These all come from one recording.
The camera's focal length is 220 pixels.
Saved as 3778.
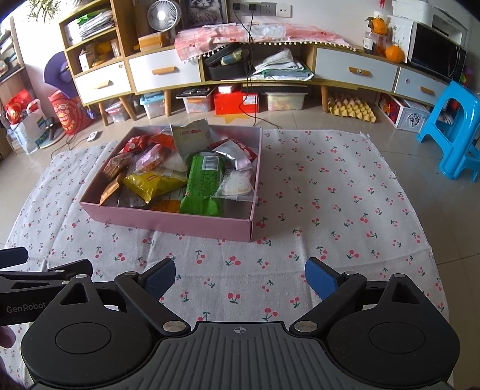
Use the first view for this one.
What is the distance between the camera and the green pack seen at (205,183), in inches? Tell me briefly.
10.9 in.

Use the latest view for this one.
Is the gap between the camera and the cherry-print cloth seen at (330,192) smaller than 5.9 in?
no

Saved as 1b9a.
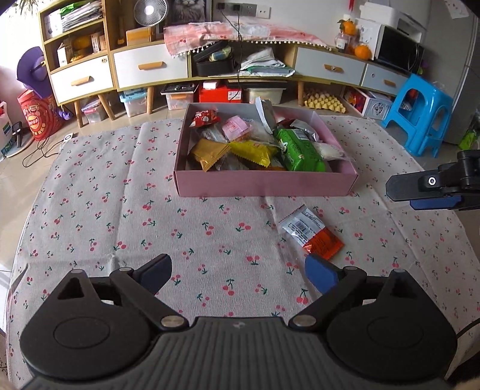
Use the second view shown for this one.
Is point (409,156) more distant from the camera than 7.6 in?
yes

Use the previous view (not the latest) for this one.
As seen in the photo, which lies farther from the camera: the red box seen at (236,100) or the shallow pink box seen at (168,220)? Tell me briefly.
Probably the red box.

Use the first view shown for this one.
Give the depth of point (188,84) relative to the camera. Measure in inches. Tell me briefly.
Estimated at 38.5 in.

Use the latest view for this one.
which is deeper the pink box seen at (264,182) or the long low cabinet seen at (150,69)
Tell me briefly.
That would be the long low cabinet.

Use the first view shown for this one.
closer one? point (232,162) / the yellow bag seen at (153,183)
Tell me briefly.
The yellow bag seen at (153,183) is closer.

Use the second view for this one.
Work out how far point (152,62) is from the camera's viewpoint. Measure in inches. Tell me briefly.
It's roughly 33.3 in from the lens.

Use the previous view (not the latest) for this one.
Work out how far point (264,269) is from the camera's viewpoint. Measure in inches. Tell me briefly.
I'd say 9.9 in.

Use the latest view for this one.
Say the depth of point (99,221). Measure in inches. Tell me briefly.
10.1 in.

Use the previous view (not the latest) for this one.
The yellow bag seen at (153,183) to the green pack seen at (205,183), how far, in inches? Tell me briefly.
I'd say 2.8 in.

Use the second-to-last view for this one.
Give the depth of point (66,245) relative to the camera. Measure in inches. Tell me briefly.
10.7 in or so.

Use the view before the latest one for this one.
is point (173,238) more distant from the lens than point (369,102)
no

